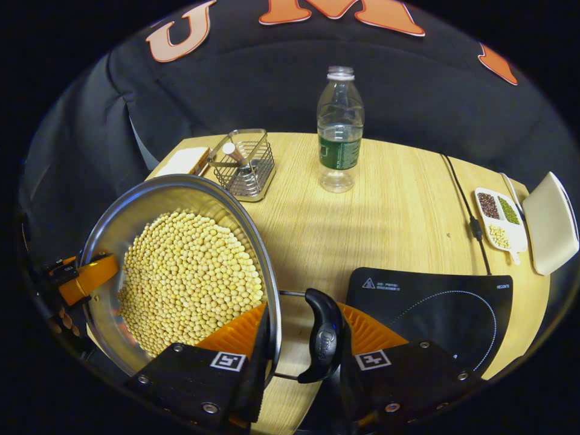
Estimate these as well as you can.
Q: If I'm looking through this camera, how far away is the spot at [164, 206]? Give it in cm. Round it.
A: Roughly 19 centimetres.
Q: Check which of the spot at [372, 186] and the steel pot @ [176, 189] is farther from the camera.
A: The spot at [372, 186] is the more distant one.
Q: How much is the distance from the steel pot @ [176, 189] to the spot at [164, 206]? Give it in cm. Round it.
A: Around 4 centimetres, point to point.
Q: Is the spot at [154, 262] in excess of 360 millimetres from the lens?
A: no
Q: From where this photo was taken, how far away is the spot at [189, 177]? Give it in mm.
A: Depth: 165 millimetres.
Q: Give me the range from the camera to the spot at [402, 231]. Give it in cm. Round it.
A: Approximately 23 centimetres.
